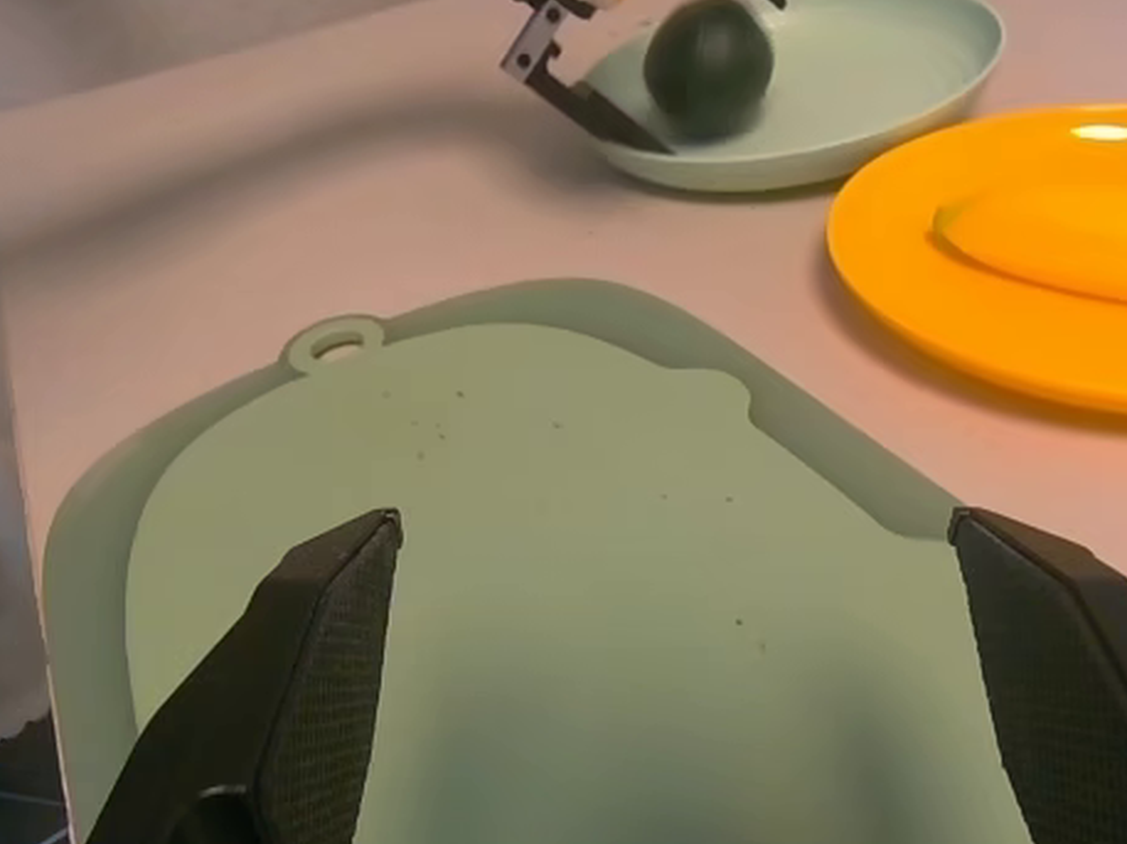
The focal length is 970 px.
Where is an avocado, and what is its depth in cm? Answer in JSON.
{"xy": [709, 55], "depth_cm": 41.6}
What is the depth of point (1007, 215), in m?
0.327
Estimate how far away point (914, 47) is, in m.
0.481
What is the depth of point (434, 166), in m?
0.486
